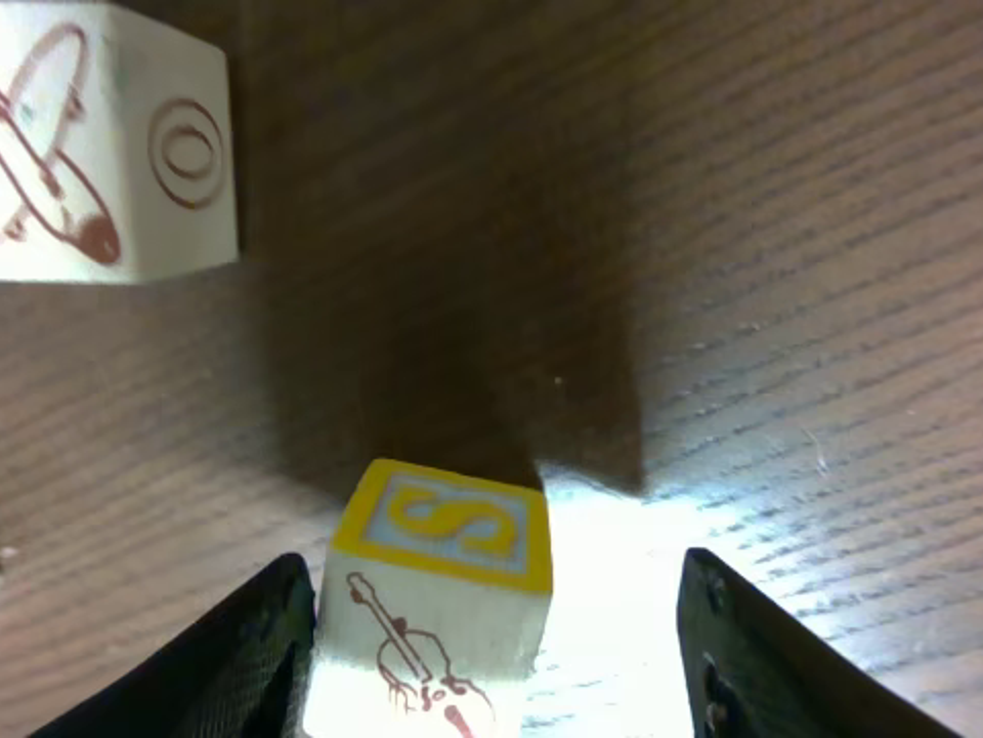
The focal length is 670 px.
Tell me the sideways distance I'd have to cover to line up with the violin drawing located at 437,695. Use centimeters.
0.6 cm left
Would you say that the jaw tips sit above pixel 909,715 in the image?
yes
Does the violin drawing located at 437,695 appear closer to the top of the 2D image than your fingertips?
no
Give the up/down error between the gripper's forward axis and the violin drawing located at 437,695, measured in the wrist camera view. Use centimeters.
0.4 cm down
